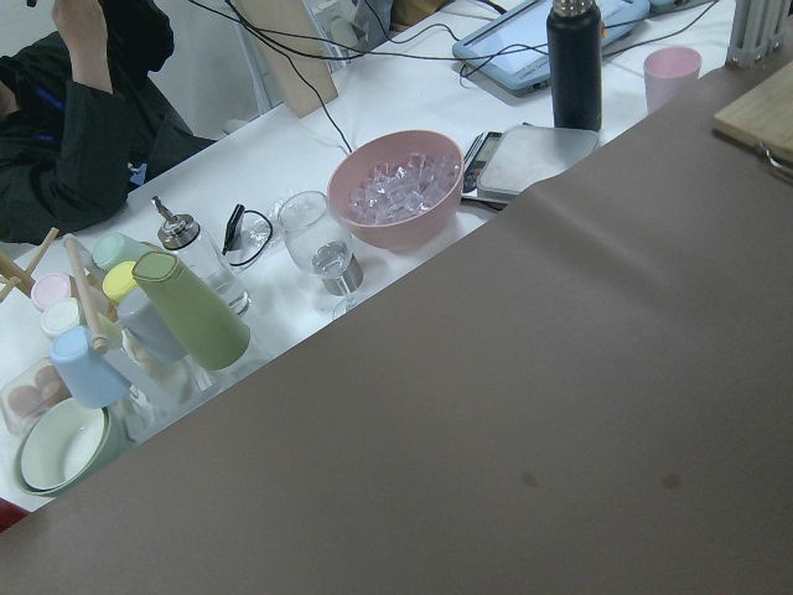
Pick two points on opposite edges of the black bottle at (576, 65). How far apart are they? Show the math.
Actual size ≈ 6.6 cm
Edge pixels: (551, 66), (600, 65)
Size in the image = √((600 - 551)² + (66 - 65)²) = 49 px
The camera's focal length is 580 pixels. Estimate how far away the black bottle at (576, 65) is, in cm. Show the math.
Depth = focal length × actual size / size in the image = 580 × 6.6 / 49 = 78.1 cm
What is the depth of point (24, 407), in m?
0.772
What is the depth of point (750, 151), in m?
0.639
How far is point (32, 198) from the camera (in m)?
1.056
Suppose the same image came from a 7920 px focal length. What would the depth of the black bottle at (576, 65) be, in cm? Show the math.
Depth = focal length × actual size / size in the image = 7920 × 6.6 / 49 = 1066.8 cm
